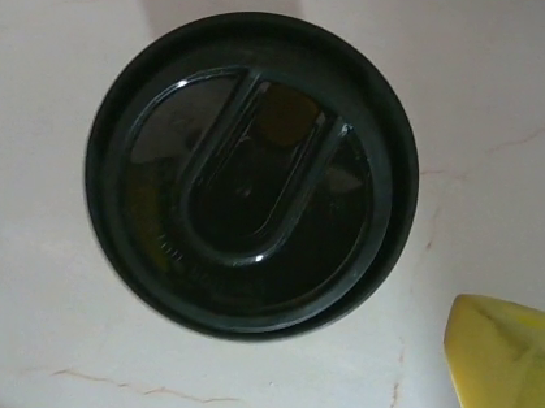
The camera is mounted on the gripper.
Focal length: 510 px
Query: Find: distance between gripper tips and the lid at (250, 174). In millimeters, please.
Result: about 41 mm
